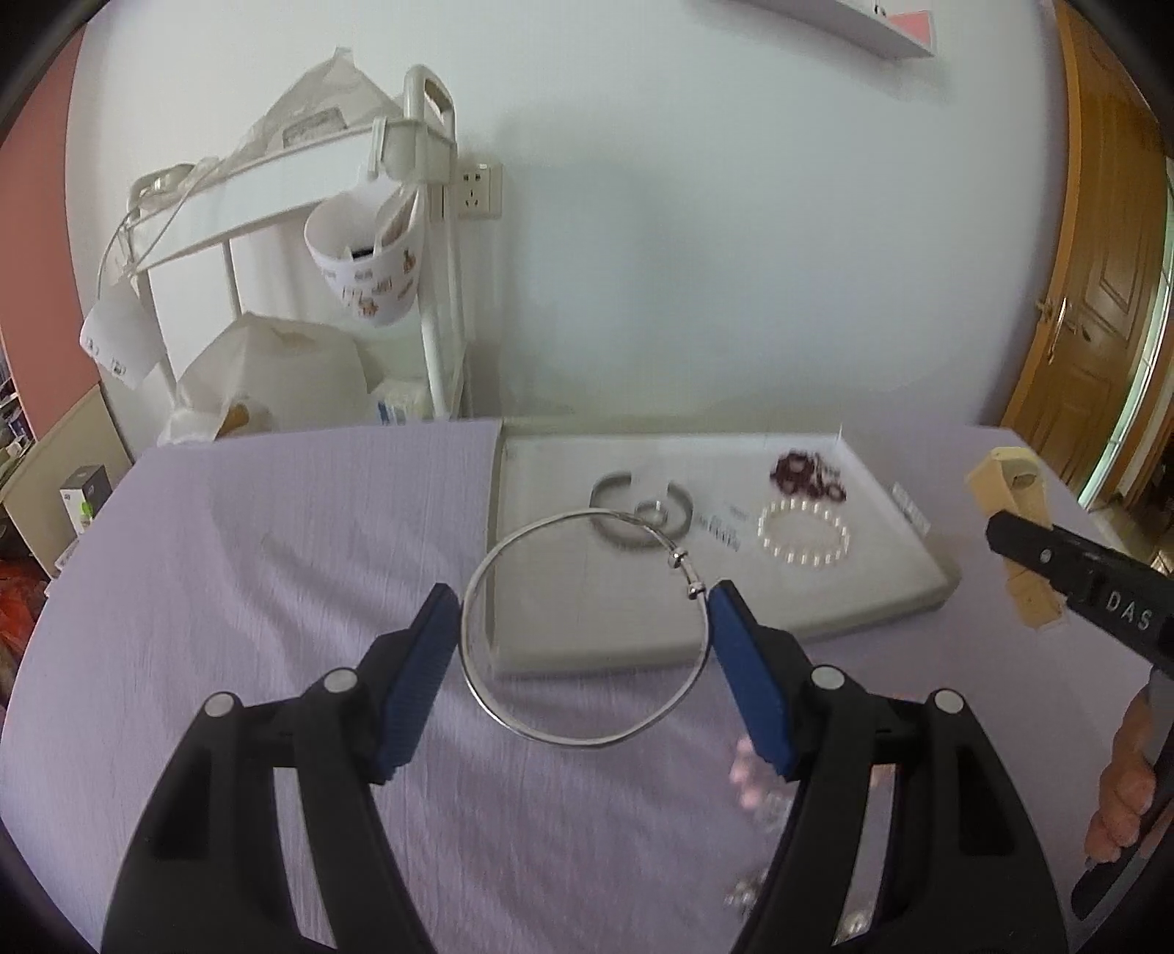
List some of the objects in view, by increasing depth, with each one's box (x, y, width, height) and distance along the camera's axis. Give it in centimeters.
1. white tray: [486, 426, 472, 248], 23.9 cm
2. pearl bracelet: [757, 497, 93, 71], 26.7 cm
3. white hanging bucket: [305, 178, 123, 148], 27.5 cm
4. white metal rack: [126, 65, 340, 354], 29.2 cm
5. silver ring: [633, 499, 36, 31], 29.3 cm
6. silver ring: [588, 472, 106, 78], 30.3 cm
7. white plastic bag: [159, 313, 210, 131], 40.7 cm

